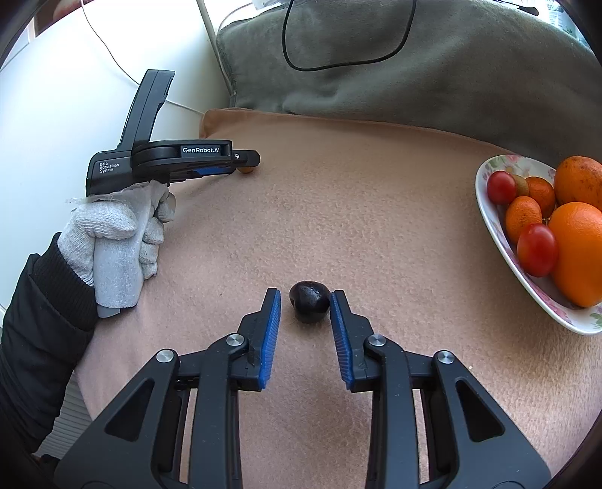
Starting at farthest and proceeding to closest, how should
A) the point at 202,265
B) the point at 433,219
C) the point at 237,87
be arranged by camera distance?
the point at 237,87, the point at 202,265, the point at 433,219

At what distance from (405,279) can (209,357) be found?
0.118 metres

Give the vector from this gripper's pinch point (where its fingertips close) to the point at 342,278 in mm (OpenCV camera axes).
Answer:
(24, -10, 16)

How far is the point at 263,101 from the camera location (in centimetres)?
34.9

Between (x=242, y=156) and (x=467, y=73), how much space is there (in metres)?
0.248

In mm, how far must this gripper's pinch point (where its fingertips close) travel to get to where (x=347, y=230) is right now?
68

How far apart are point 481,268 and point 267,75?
38.0 cm

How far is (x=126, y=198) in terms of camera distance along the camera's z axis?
5.68 inches

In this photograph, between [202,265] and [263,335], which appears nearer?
[263,335]

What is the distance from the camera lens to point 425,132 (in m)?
0.220

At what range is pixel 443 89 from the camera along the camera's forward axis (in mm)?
166

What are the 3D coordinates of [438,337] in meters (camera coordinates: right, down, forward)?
(0.076, 0.055, 0.104)

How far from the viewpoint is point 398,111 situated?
22.0 cm

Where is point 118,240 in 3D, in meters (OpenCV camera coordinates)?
(-0.148, 0.003, 0.144)

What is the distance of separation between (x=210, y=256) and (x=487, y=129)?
0.305 meters

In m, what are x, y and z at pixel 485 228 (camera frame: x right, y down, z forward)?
(0.142, -0.007, 0.138)

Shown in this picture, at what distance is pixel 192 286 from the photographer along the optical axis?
0.543ft

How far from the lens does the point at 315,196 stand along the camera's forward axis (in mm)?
205

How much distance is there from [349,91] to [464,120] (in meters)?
0.141

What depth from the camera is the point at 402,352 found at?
0.068 m

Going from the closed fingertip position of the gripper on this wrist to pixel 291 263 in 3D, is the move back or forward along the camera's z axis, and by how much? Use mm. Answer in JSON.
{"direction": "forward", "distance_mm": 33}

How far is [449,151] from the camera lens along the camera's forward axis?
199 mm

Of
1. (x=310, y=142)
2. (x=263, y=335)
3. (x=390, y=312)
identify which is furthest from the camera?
(x=310, y=142)

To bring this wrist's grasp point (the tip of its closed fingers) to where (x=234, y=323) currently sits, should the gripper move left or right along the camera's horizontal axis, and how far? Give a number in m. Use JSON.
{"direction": "left", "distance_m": 0.045}

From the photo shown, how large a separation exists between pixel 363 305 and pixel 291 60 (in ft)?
1.027

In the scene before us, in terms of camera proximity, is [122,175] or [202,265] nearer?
[122,175]
